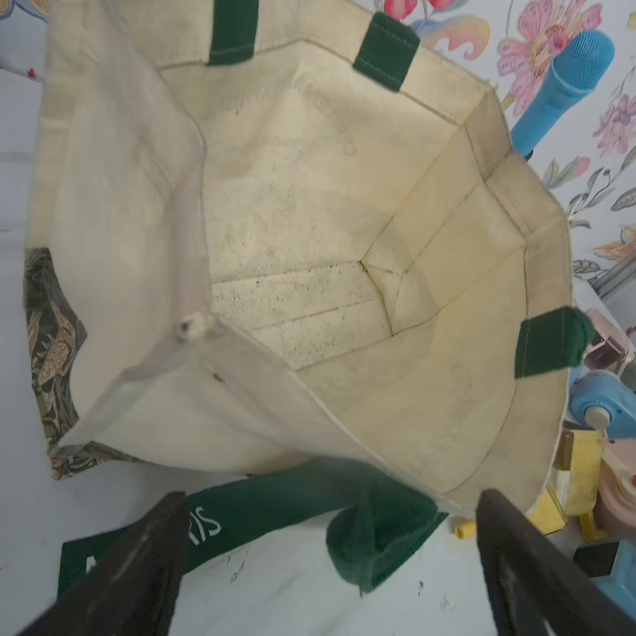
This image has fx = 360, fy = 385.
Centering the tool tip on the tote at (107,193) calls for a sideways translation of 9.1 centimeters to the left.
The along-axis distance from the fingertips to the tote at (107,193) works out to 8.3 centimeters.
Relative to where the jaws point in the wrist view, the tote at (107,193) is 6.3 centimeters up.
